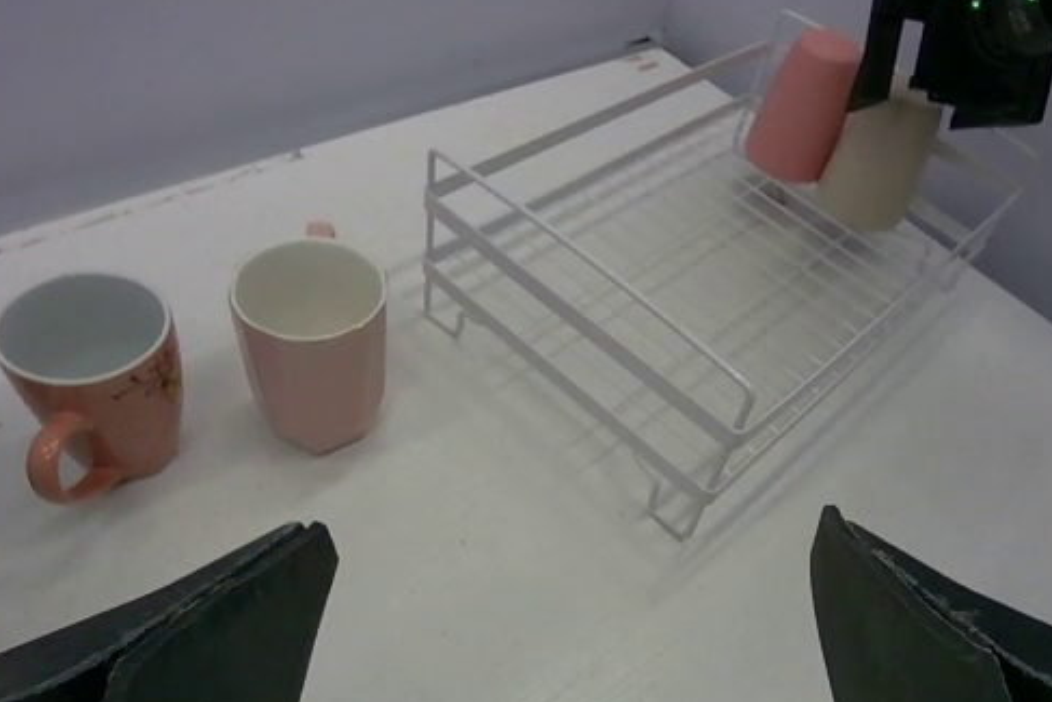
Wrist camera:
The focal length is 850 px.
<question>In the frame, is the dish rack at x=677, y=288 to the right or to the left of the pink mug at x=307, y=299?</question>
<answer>Right.</answer>
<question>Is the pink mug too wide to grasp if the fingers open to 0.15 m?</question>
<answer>No.</answer>
